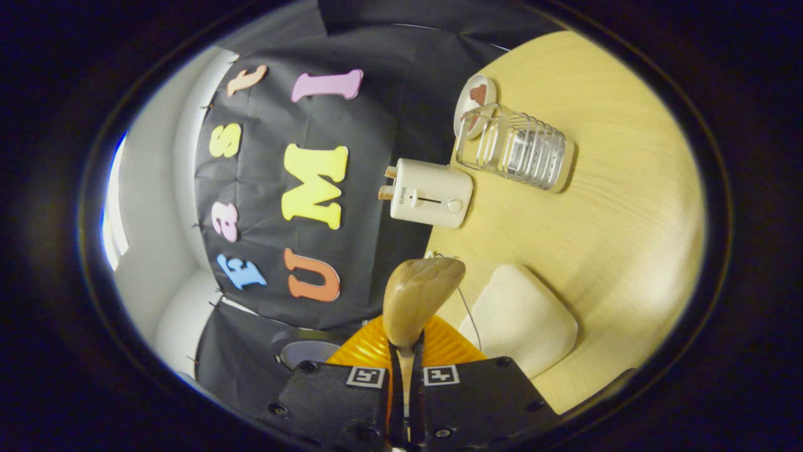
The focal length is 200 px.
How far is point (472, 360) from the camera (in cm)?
7.3
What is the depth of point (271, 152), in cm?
69.7
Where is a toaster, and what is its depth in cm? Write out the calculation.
Pixel: (429, 193)
Edge pixels: (391, 187), (470, 201)
Apparent size = sqrt((470 - 391)**2 + (201 - 187)**2) = 80 px
Actual size ~ 16.2 cm
Distance from the camera = focal length * actual size / apparent size = 200 * 16.2 / 80 = 40.5 cm
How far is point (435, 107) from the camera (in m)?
0.627
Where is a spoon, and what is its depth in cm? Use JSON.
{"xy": [418, 295], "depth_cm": 8.8}
